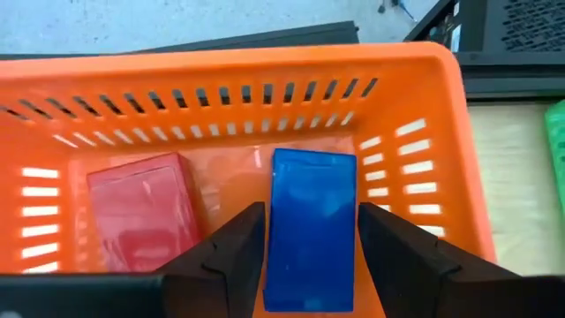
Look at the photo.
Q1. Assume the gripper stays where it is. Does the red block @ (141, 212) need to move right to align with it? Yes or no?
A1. Yes.

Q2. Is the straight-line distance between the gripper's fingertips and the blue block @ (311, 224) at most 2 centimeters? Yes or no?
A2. Yes.

